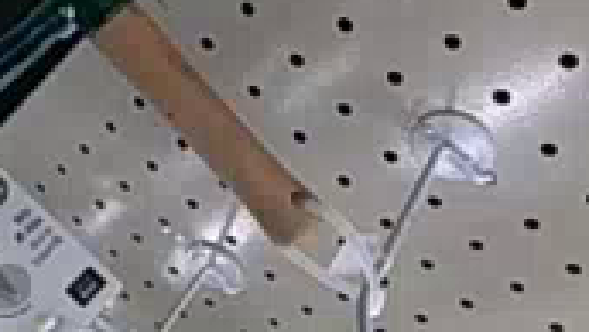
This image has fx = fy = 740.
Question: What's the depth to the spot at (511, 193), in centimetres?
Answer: Looks like 30.9 cm.

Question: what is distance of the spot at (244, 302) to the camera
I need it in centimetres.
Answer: 43.2 cm, roughly.

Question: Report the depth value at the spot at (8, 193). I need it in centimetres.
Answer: 33.9 cm from the camera.

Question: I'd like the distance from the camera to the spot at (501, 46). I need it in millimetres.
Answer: 266 mm or so.

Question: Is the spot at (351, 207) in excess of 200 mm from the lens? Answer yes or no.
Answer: Yes.

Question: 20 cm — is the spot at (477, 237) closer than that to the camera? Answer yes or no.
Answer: No.

